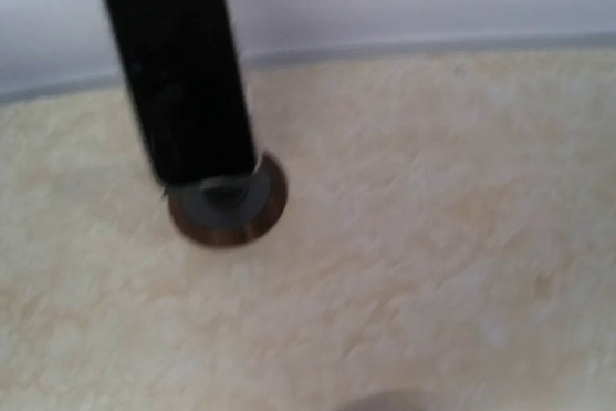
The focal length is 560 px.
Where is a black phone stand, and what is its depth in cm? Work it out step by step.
Position in the image: (232, 214)
Edge pixels: (177, 227), (286, 186)
Size in pixels = √((286 - 177)² + (227 - 186)²) = 116 px
Real size ≈ 9.0 cm
Depth = focal length × real size / size in pixels = 560 × 9.0 / 116 = 43.4 cm
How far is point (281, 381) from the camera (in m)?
0.369
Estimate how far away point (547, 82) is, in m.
0.488
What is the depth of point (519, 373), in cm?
36.4
